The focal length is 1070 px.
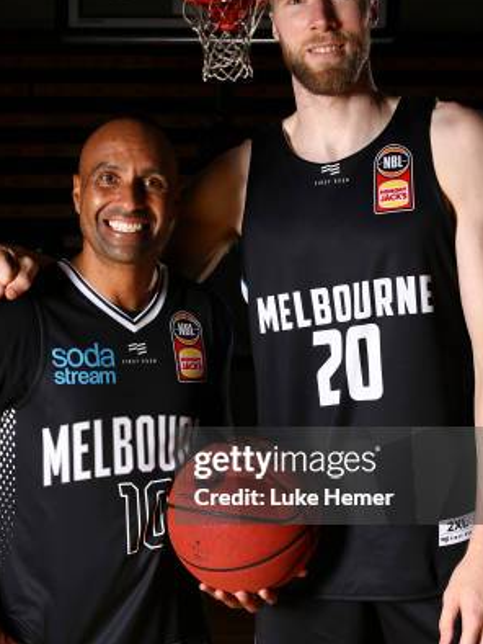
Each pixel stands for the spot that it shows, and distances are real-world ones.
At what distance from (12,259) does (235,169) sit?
0.58m

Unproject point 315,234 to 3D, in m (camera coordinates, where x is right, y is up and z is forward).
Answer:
(0.14, 0.17, 2.08)

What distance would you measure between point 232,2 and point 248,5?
91 millimetres

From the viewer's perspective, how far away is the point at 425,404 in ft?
6.72

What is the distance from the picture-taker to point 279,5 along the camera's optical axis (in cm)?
211

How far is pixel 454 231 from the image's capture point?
6.75 ft

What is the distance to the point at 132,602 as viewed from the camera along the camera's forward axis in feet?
5.98

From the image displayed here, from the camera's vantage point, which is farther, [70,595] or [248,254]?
[248,254]

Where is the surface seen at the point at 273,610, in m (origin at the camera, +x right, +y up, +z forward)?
(0.06, -0.56, 2.10)

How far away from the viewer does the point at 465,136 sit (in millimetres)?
2041

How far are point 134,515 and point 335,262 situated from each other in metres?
0.62

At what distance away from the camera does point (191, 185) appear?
2.31m

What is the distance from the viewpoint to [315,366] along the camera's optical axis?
6.81 ft

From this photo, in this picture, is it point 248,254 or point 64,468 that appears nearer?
point 64,468

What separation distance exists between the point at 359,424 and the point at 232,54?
466cm

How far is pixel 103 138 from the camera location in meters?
1.93

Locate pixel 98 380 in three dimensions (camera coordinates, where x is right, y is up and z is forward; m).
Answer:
(-0.25, -0.10, 1.85)

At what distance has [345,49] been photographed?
2.07 m

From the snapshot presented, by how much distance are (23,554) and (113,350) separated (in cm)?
38

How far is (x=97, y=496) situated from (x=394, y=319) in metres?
0.65
